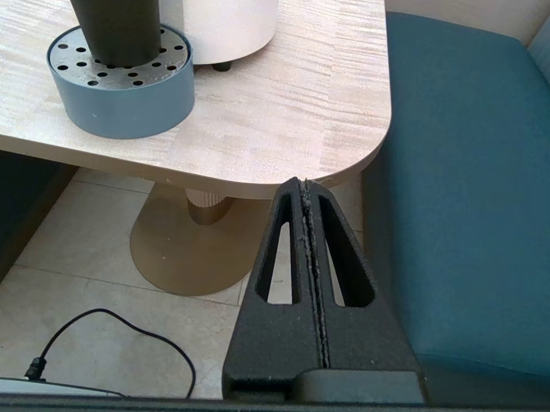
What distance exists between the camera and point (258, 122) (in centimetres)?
35.9

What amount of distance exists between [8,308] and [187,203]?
1.801ft

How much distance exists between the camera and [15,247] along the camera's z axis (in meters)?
0.976

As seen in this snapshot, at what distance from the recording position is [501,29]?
1267 mm

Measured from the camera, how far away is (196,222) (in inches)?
45.42

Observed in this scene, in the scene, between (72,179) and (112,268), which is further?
(72,179)

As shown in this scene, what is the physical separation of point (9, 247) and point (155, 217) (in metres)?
0.385

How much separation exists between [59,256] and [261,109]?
915 millimetres

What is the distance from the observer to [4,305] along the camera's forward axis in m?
0.927

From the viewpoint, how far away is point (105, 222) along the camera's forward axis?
3.656ft

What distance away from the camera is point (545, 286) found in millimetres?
643

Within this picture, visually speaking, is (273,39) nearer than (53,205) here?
Yes

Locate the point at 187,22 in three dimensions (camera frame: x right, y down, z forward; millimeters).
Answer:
(-84, -175, 352)

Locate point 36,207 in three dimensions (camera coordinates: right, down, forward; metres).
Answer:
(-0.667, 0.005, 1.020)

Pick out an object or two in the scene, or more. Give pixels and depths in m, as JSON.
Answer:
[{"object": "cup", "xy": [115, 28], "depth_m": 0.286}, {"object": "tiled floor", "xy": [70, 300], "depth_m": 0.957}]

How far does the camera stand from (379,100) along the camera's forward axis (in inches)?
15.99

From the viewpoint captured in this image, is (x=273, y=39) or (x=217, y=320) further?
(x=217, y=320)

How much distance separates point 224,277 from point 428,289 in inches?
23.33
